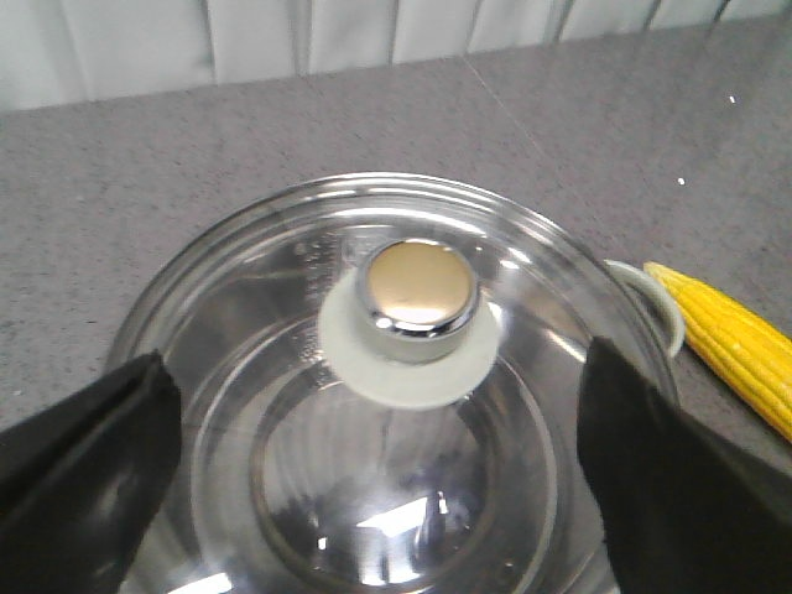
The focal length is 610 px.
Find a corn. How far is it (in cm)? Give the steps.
Position in the image: (744, 349)
Edges: (708, 362), (755, 315)
Apparent size = sqrt((755 - 708)**2 + (362 - 315)**2) = 66 px
Actual size ~ 4.5 cm
Distance from the camera = focal length * actual size / apparent size = 610 * 4.5 / 66 = 41.6 cm
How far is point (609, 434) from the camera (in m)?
0.095
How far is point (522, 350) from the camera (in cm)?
33.7
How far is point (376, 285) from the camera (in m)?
0.212
